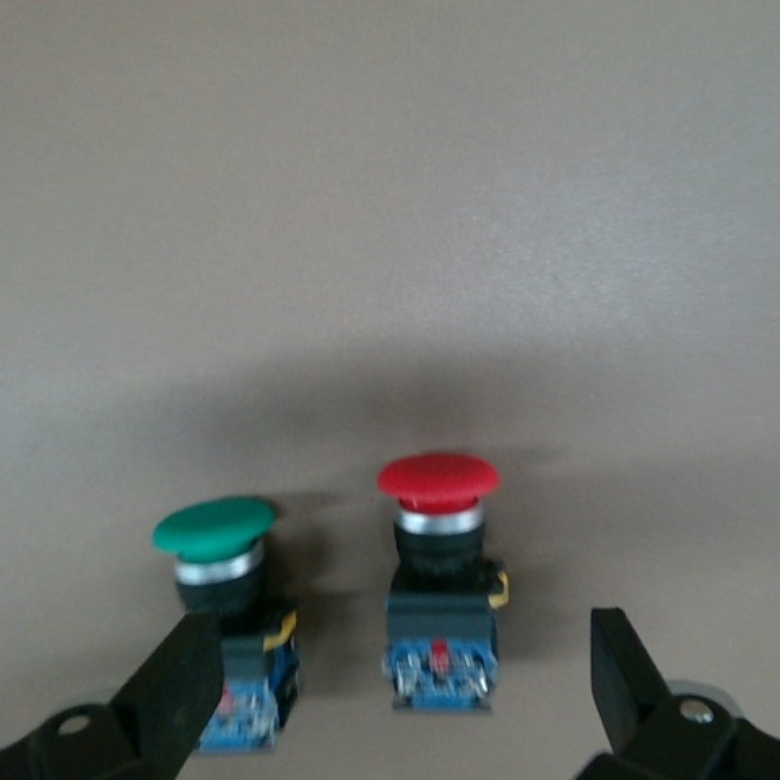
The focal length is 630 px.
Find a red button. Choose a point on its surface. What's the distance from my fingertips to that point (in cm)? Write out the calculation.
Where the fingertips would meet: at (406, 621), depth: about 16.4 cm
Red button: at (441, 587), depth: about 20.1 cm
Ahead = object depth - fingertip depth = 20.1 - 16.4 = 3.7 cm
Right of the fingertips: about 0.9 cm
Down from the fingertips: about 0.3 cm
Distance = sqrt(ahead^2 + right^2 + down^2) = sqrt(3.7^2 + 0.9^2 + 0.3^2) = 3.8 cm
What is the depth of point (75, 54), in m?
0.212
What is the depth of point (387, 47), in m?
0.205
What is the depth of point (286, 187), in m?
0.212
